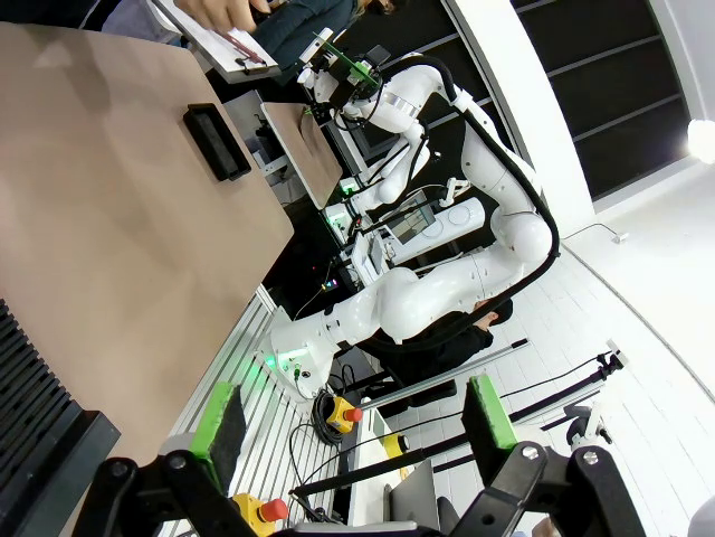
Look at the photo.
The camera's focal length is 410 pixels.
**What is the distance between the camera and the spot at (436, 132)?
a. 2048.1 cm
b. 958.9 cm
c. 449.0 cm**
c

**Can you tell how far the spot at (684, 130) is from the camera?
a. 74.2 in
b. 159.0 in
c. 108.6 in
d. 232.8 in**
b

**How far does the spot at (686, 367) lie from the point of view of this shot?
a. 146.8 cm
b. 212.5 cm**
b

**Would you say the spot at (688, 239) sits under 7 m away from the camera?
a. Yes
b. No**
a

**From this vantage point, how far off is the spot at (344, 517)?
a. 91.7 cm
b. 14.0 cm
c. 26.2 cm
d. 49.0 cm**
a

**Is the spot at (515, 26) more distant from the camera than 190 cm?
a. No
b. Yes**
b

